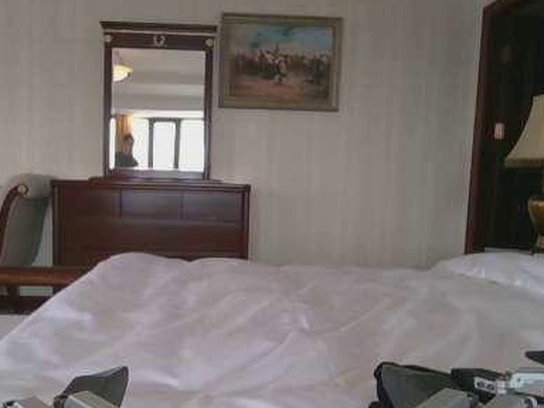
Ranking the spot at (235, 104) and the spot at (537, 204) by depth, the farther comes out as the spot at (235, 104).
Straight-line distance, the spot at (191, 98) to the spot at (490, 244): 2.2 m.
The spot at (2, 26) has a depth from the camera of 3.6 m.
